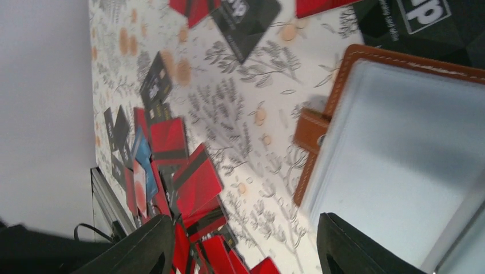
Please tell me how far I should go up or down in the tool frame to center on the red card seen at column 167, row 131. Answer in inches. down 2.0 inches
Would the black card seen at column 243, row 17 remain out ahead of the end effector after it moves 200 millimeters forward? no
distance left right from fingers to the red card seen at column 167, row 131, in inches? left 4.0 inches
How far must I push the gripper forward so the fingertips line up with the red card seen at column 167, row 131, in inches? ~8.0 inches
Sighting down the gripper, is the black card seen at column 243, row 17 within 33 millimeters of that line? no
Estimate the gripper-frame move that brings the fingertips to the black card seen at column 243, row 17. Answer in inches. left 0.2 inches / up 3.0 inches / forward 5.5 inches
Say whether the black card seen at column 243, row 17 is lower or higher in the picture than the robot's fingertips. higher
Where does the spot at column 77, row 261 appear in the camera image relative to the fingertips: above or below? below
